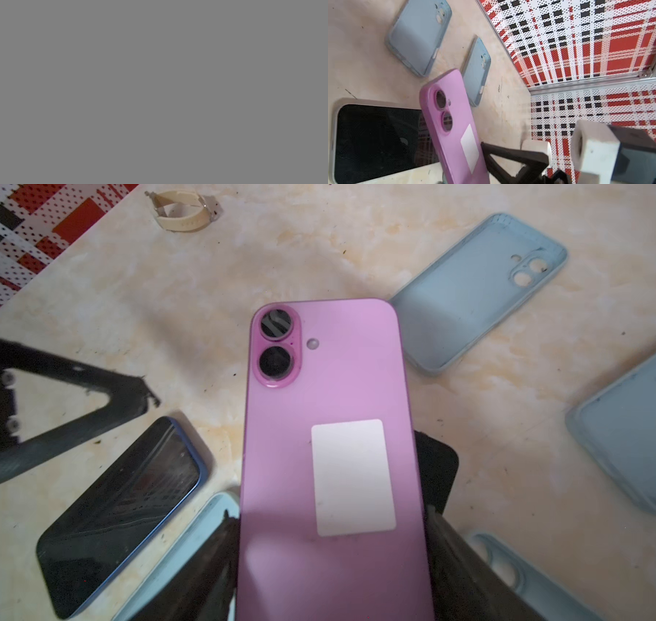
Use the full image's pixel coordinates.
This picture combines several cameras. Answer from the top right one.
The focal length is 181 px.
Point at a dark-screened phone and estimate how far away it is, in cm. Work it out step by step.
Pixel: (372, 140)
Endpoints: (367, 102), (386, 175)
Size in pixels = sqrt((386 - 367)^2 + (175 - 102)^2) = 75 px
Actual size ≈ 7.5 cm
Distance = focal length * actual size / size in pixels = 181 * 7.5 / 75 = 18.1 cm
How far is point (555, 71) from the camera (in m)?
0.77
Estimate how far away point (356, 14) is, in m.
0.19
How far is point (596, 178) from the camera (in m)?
0.13
